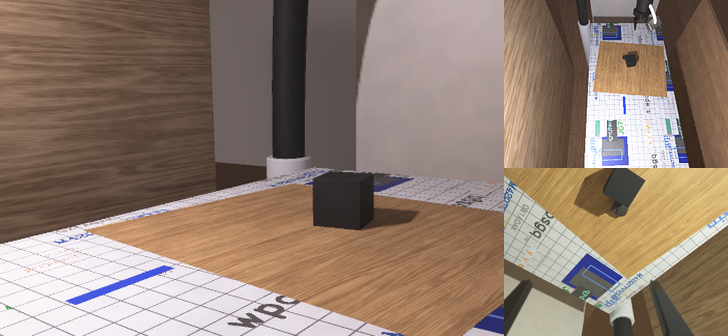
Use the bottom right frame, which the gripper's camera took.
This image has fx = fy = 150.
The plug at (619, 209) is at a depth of 334 mm.
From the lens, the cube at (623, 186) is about 272 mm away.
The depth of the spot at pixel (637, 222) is 370 mm.
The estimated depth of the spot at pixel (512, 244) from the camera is 384 mm.
